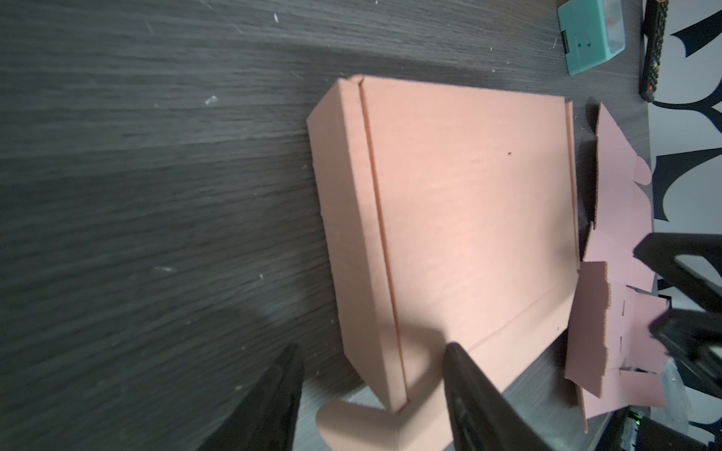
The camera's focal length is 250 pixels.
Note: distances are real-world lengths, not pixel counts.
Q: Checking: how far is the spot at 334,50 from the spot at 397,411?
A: 5.4in
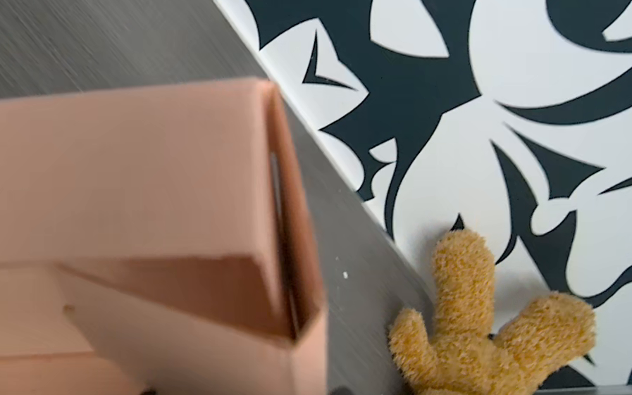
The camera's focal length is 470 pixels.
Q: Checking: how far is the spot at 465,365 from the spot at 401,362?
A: 2.7in
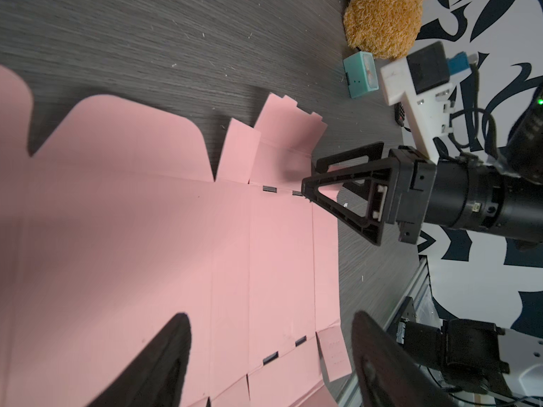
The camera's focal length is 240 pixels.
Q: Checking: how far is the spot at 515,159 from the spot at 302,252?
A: 7.4in
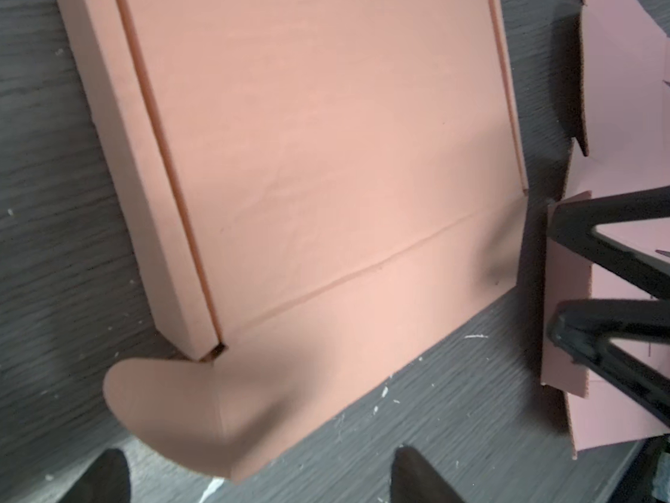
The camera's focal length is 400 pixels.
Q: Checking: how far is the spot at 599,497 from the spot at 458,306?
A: 10.4in
